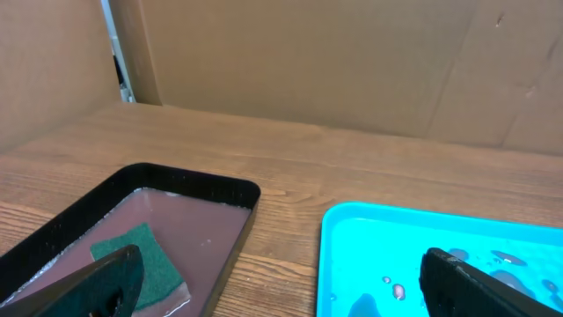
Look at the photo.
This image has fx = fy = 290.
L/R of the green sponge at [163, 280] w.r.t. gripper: left
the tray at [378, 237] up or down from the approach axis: down
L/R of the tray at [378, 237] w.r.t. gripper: right
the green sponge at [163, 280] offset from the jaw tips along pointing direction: 4.0 inches
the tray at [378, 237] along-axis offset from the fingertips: 7.5 inches
